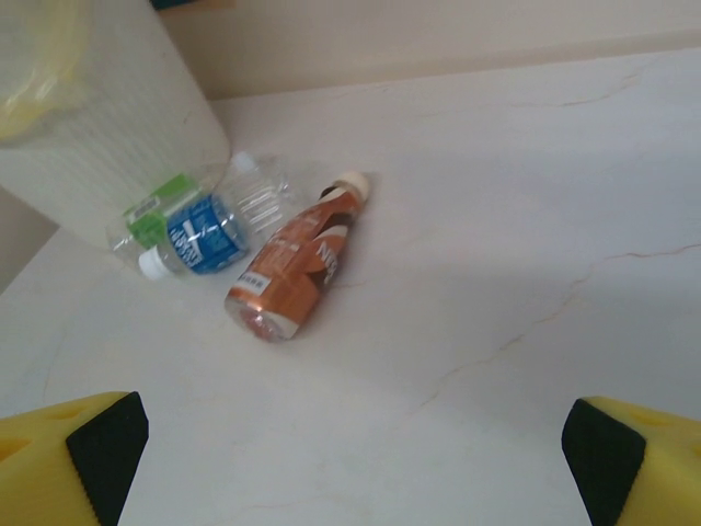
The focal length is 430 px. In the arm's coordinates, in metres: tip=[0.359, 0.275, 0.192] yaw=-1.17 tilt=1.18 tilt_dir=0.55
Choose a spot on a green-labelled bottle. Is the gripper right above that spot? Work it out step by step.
Green-labelled bottle: pixel (154, 206)
Spot straight below the gripper: below the picture
Offset right in the picture ≈ -0.244 m
Offset up in the picture ≈ 0.268 m
Picture right, in the arm's axes = (cos(yaw), sin(yaw)) = (cos(-1.17), sin(-1.17)) = (0.390, -0.921)
Picture up, in the arm's axes = (-sin(yaw), cos(yaw)) = (0.921, 0.390)
Move = offset right · picture right + offset up · picture up = -0.244 · (0.390, -0.921) + 0.268 · (0.921, 0.390) = (0.152, 0.329) m
Target = tip + move = (0.359, 0.275) + (0.152, 0.329) = (0.511, 0.604) m
Length of the move = √(0.152² + 0.329²) = 0.362 m
Lined up (within 0.02 m)? 0.362 ≥ 0.02, so no
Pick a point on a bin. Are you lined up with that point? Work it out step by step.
Bin: pixel (110, 121)
Spot straight below the gripper: below the picture
Offset right in the picture ≈ -0.244 m
Offset up in the picture ≈ 0.303 m
Picture right, in the arm's axes = (cos(yaw), sin(yaw)) = (cos(-1.17), sin(-1.17)) = (0.390, -0.921)
Picture up, in the arm's axes = (-sin(yaw), cos(yaw)) = (0.921, 0.390)
Move = offset right · picture right + offset up · picture up = -0.244 · (0.390, -0.921) + 0.303 · (0.921, 0.390) = (0.184, 0.343) m
Target = tip + move = (0.359, 0.275) + (0.184, 0.343) = (0.543, 0.618) m
Length of the move = √(0.184² + 0.343²) = 0.389 m
Lined up (within 0.02 m)? 0.389 ≥ 0.02, so no
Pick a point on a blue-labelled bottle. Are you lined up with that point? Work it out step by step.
Blue-labelled bottle: pixel (203, 233)
Spot straight below the gripper: below the picture
Offset right in the picture ≈ -0.178 m
Offset up in the picture ≈ 0.216 m
Picture right, in the arm's axes = (cos(yaw), sin(yaw)) = (cos(-1.17), sin(-1.17)) = (0.390, -0.921)
Picture up, in the arm's axes = (-sin(yaw), cos(yaw)) = (0.921, 0.390)
Move = offset right · picture right + offset up · picture up = -0.178 · (0.390, -0.921) + 0.216 · (0.921, 0.390) = (0.130, 0.248) m
Target = tip + move = (0.359, 0.275) + (0.130, 0.248) = (0.489, 0.523) m
Length of the move = √(0.130² + 0.248²) = 0.280 m
Lined up (within 0.02 m)? 0.280 ≥ 0.02, so no
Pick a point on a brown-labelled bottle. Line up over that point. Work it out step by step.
Brown-labelled bottle: pixel (294, 267)
Spot straight below the gripper: below the picture
Offset right in the picture ≈ -0.085 m
Offset up in the picture ≈ 0.153 m
Picture right, in the arm's axes = (cos(yaw), sin(yaw)) = (cos(-1.17), sin(-1.17)) = (0.390, -0.921)
Picture up, in the arm's axes = (-sin(yaw), cos(yaw)) = (0.921, 0.390)
Move = offset right · picture right + offset up · picture up = -0.085 · (0.390, -0.921) + 0.153 · (0.921, 0.390) = (0.108, 0.138) m
Target = tip + move = (0.359, 0.275) + (0.108, 0.138) = (0.467, 0.413) m
Length of the move = √(0.108² + 0.138²) = 0.175 m
Lined up before moving (within 0.02 m)? 0.175 ≥ 0.02, so no
